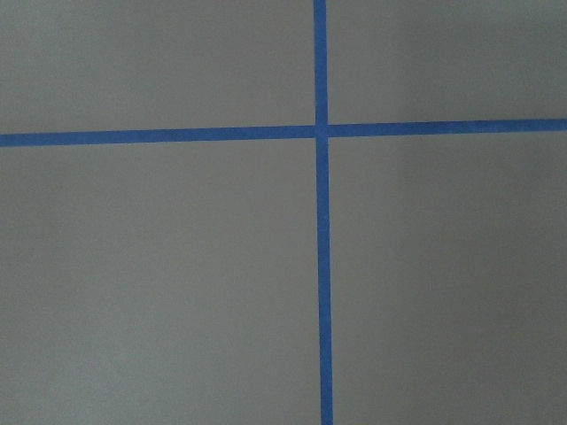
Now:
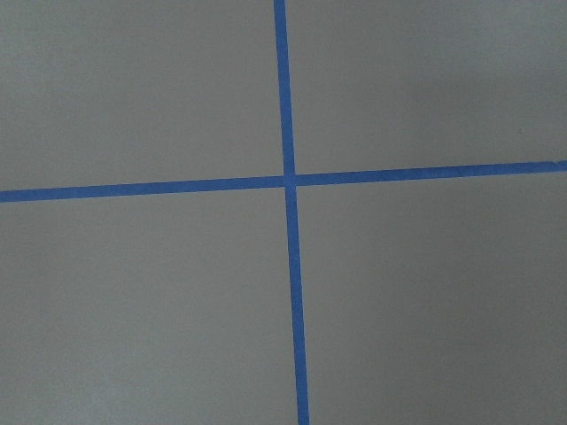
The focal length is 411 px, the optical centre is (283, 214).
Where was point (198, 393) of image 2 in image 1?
[216, 358]
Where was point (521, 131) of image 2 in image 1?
out of view
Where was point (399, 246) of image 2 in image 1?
[438, 206]
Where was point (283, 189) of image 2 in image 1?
[313, 139]
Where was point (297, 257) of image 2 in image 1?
[326, 215]
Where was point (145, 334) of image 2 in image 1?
[160, 293]
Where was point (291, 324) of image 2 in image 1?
[318, 287]
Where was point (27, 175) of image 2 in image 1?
[34, 117]
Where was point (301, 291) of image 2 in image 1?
[330, 252]
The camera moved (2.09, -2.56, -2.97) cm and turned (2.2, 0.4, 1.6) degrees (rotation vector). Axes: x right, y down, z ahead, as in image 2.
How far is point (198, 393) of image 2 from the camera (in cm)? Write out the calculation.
Match in image 1: (216, 358)
Lens distortion: small
Without the rotation = (216, 358) rotated by (-2.2, -0.4, -1.6) degrees = (216, 378)
Parallax in x = 216 - 198 = 18 px
Pixels from centre = 216 - 283 = -67 px
Depth = (focal length * move right - pixels from centre * move ahead) / parallax = (411 * 2.09 - (-67) * (-2.97)) / 18 = (858.99 - 198.99) / 18 = 660 / 18 = 36.7 cm
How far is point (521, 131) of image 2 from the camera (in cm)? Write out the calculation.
Match in image 1: out of view, so can't triangulate
Estimated depth: about 36.5 cm
